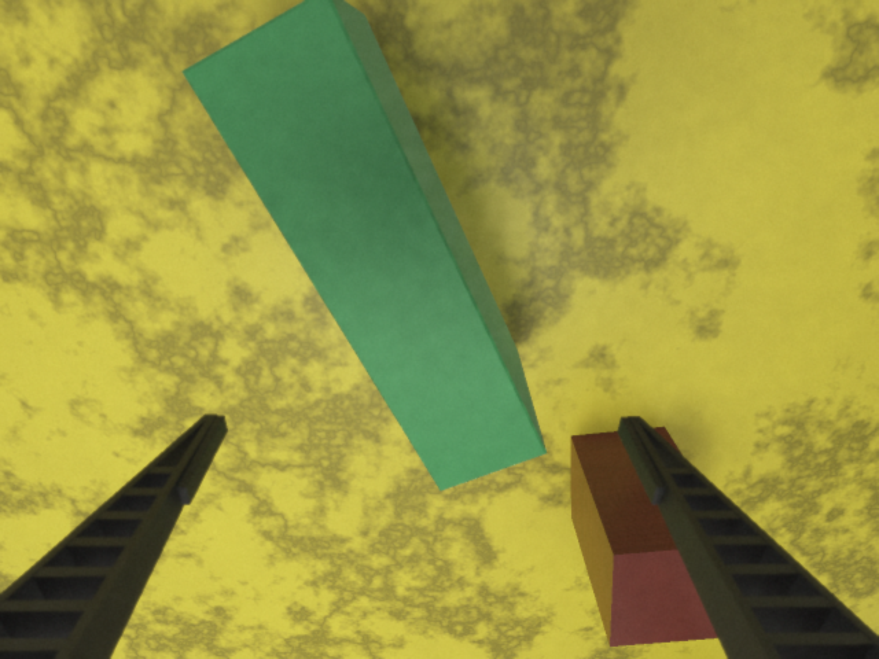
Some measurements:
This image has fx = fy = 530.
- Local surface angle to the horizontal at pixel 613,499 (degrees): 90 deg
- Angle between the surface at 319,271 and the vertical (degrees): 90 deg
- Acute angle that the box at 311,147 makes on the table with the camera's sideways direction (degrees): 65 deg
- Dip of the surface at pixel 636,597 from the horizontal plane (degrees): 0 deg
